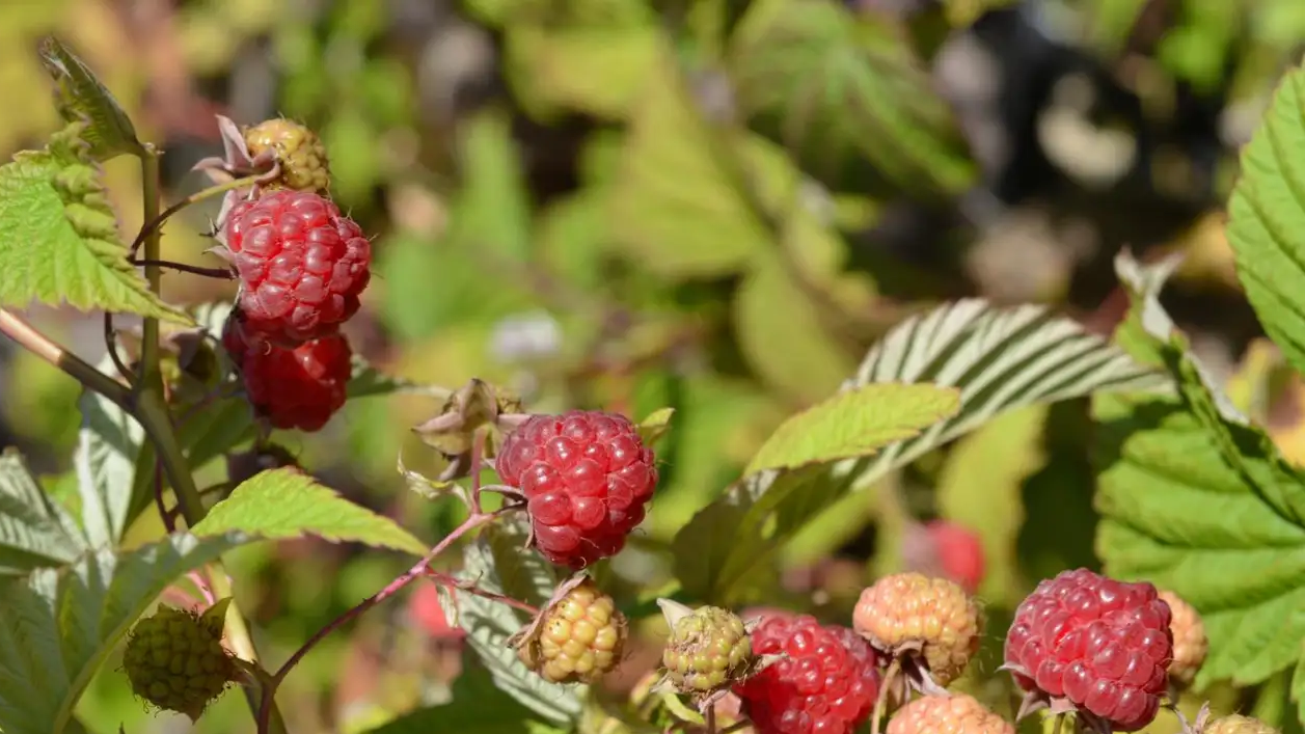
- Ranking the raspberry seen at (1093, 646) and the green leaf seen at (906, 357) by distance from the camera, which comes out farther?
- the green leaf
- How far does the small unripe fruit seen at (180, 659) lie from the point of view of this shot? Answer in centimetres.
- about 24.0 cm
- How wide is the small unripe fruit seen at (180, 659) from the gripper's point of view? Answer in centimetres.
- about 1.2 cm
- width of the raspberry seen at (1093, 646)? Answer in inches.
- about 0.7 in
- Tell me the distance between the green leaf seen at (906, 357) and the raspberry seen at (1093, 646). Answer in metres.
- about 0.066 m
